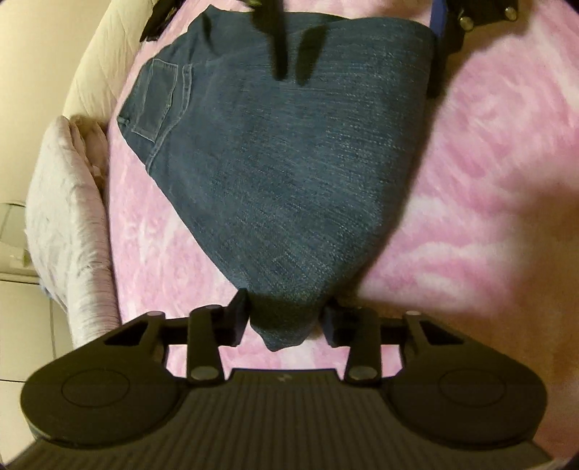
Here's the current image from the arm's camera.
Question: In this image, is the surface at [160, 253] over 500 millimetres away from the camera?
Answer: no

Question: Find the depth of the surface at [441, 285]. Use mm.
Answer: 107 millimetres

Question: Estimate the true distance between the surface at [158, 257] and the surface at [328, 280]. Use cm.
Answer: 27.8 centimetres

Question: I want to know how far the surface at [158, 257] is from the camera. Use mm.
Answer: 333 millimetres

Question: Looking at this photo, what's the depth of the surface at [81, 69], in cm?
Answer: 77.3 centimetres

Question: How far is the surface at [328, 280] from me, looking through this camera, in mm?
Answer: 127 millimetres

